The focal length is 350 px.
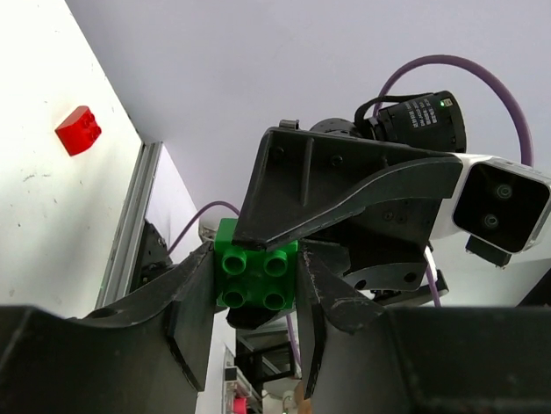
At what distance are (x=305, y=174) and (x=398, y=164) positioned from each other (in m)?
0.045

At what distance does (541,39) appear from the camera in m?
0.548

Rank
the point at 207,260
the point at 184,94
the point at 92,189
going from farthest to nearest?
the point at 184,94 > the point at 92,189 > the point at 207,260

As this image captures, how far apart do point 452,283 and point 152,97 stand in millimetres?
998

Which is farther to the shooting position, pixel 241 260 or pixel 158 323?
pixel 241 260

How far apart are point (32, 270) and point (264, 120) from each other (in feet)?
1.443

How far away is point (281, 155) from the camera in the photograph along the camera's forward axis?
177mm

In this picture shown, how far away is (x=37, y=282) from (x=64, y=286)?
36 millimetres

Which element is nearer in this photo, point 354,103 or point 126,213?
point 126,213

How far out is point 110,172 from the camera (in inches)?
17.81

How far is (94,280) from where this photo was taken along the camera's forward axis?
1.248 ft

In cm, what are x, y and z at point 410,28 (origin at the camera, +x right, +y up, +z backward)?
(20.3, 26.8, -52.0)

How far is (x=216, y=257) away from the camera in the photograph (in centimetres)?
12.0

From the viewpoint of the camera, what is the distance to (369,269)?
0.185 meters

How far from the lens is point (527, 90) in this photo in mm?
609

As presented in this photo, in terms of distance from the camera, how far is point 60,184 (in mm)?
349

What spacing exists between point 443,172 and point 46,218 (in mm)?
337

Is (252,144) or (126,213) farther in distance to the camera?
(252,144)

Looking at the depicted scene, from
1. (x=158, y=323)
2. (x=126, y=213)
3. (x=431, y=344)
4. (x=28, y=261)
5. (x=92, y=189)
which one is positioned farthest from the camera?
(x=126, y=213)

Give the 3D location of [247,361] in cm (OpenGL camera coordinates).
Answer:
(-15.1, -84.5, -186.4)

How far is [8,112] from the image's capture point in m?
0.295

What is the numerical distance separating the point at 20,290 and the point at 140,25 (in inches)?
15.19

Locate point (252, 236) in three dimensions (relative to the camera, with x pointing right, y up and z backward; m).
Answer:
(-0.008, -0.010, -0.124)
